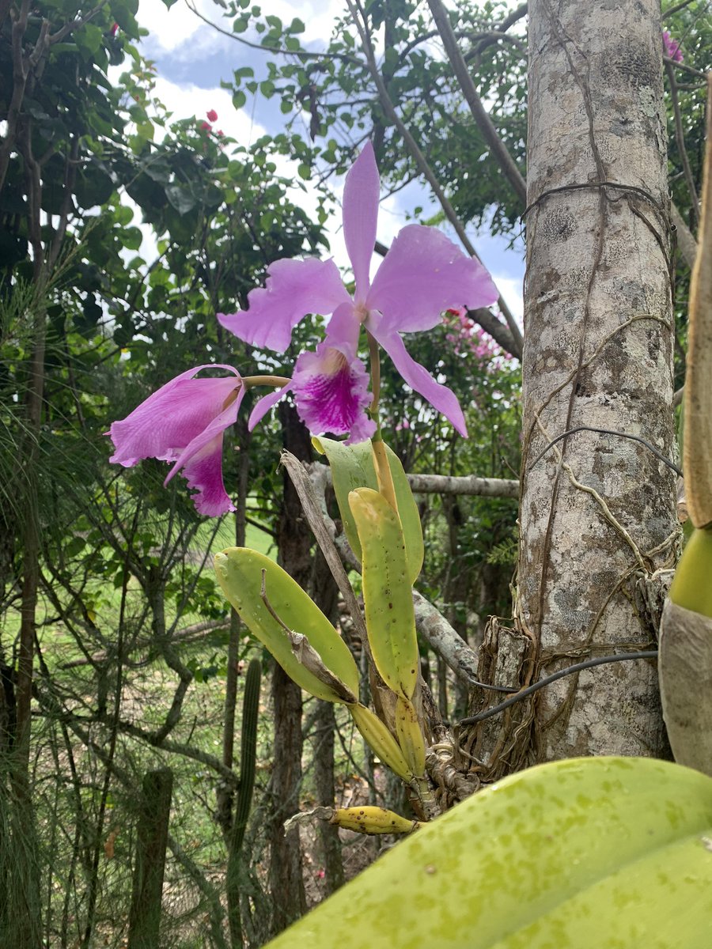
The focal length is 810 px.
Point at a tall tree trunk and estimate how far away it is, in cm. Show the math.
Position in the image: (289, 702)
Edge pixels: (285, 926), (293, 410)
Apparent size = √((293 - 285)² + (926 - 410)²) = 516 px
Actual size ≈ 114.9 cm
Distance = focal length × actual size / apparent size = 810 × 114.9 / 516 = 180.4 cm
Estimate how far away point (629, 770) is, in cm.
41.7
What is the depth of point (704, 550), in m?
0.448
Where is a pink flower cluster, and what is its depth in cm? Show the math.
Position in the image: (333, 360)
Edge pixels: (125, 465), (459, 248)
Apparent size = √((459 - 125)² + (465 - 248)²) = 398 px
Actual size ≈ 27.0 cm
Distance = focal length × actual size / apparent size = 810 × 27.0 / 398 = 54.9 cm
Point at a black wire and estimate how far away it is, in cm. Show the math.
Position in the image: (554, 678)
Edge pixels: (460, 723), (655, 649)
Apparent size = √((655 - 460)² + (723 - 649)²) = 209 px
Actual size ≈ 14.4 cm
Distance = focal length × actual size / apparent size = 810 × 14.4 / 209 = 55.8 cm
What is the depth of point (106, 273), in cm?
161.8
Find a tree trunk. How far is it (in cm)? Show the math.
Position in the image: (326, 736)
Edge pixels: (317, 549), (328, 893)
Apparent size = √((328 - 317)² + (893 - 549)²) = 344 px
Actual size ≈ 81.9 cm
Distance = focal length × actual size / apparent size = 810 × 81.9 / 344 = 192.8 cm
